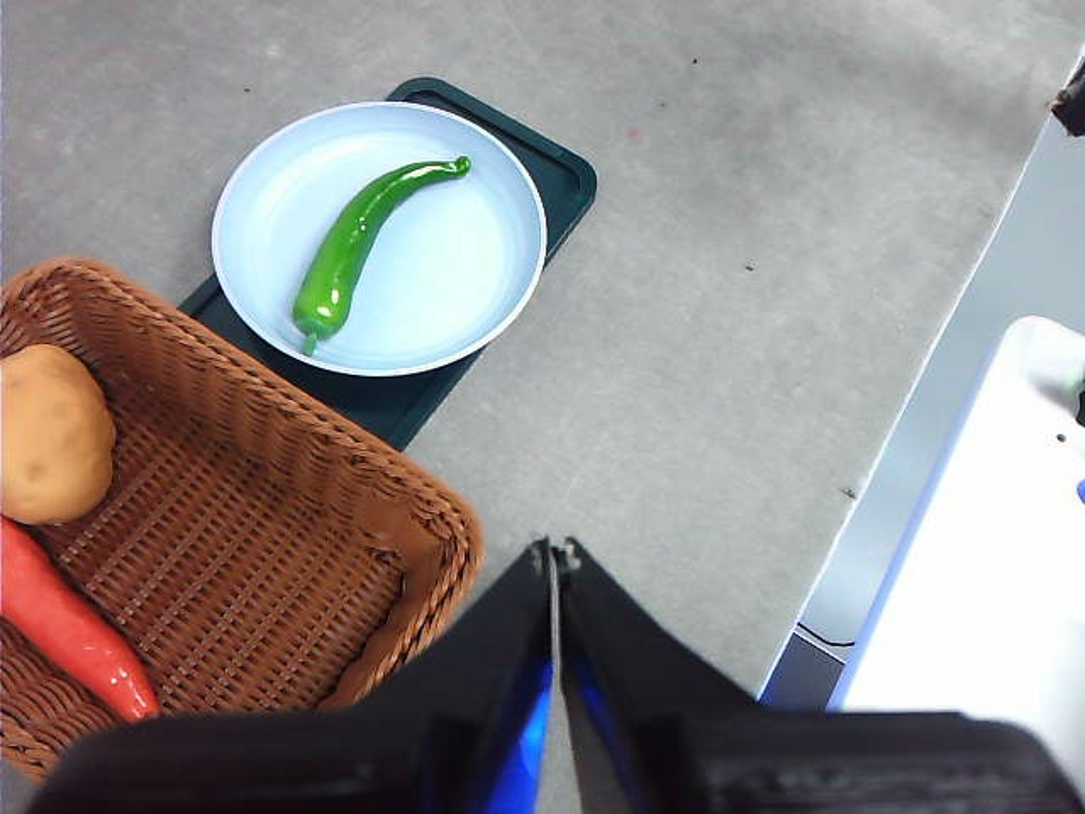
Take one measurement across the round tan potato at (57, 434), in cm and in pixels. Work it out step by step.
Real span ~ 8.8 cm
Endpoints: (57, 348), (57, 521)
Span in pixels = 521 - 348 = 173 px
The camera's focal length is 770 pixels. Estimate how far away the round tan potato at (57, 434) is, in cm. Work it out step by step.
Depth = focal length * real span / span in pixels = 770 * 8.8 / 173 = 39.2 cm
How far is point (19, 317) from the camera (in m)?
0.409
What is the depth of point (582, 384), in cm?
47.3
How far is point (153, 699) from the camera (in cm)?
36.1
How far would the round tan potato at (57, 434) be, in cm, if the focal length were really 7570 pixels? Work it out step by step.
Depth = focal length * real span / span in pixels = 7570 * 8.8 / 173 = 385.1 cm
